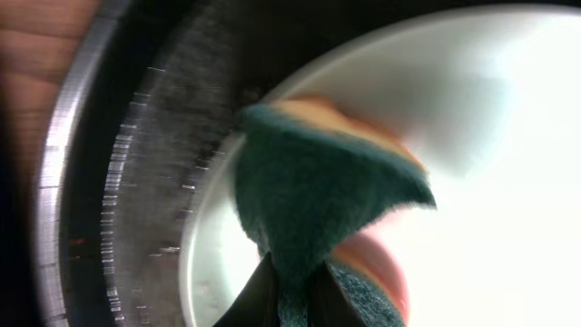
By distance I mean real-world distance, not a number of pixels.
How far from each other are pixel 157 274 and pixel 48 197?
55 mm

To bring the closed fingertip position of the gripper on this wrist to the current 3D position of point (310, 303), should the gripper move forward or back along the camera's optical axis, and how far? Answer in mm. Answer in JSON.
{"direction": "back", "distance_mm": 22}

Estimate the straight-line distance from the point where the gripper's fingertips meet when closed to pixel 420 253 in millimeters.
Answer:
52

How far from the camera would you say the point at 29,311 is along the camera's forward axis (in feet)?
0.46

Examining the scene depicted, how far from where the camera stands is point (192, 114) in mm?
105

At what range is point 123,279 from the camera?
130mm

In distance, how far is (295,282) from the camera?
0.08 meters

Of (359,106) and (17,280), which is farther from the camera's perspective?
(17,280)

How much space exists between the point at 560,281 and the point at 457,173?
60 millimetres

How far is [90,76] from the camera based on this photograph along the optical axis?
0.346ft

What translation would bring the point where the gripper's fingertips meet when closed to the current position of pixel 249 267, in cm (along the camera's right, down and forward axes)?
(-1.6, 0.8, 2.2)

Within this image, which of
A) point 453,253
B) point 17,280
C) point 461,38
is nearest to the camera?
point 461,38

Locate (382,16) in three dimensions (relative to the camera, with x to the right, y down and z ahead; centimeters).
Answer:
(2.8, -4.6, 9.1)

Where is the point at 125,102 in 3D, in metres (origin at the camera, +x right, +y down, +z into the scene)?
(-0.060, -0.022, 0.105)

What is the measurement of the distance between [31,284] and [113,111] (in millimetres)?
97

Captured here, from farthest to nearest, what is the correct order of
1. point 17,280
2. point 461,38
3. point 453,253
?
point 17,280
point 453,253
point 461,38

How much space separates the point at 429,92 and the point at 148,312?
0.488 ft

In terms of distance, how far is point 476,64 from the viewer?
90mm

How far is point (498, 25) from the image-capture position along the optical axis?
87mm

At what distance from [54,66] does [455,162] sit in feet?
0.48

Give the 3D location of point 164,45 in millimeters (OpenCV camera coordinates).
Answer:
(-43, -40, 98)

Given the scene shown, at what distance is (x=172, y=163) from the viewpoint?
11.1 cm

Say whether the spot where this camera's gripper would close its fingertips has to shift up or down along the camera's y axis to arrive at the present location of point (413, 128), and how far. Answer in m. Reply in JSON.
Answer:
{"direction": "up", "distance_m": 0.046}

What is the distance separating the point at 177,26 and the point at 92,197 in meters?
0.08

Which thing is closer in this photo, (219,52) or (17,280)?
(219,52)

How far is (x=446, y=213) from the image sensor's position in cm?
10.6
